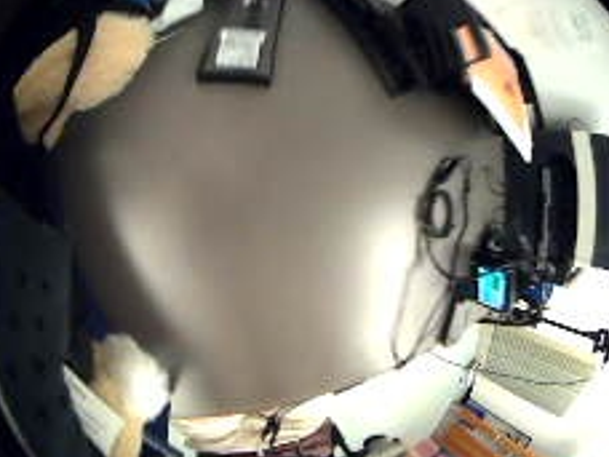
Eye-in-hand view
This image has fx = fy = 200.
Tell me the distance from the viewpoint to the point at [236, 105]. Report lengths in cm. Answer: 19.7 centimetres
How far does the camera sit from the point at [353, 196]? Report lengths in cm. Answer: 26.4 centimetres
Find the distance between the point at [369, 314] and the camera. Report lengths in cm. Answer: 29.8 centimetres
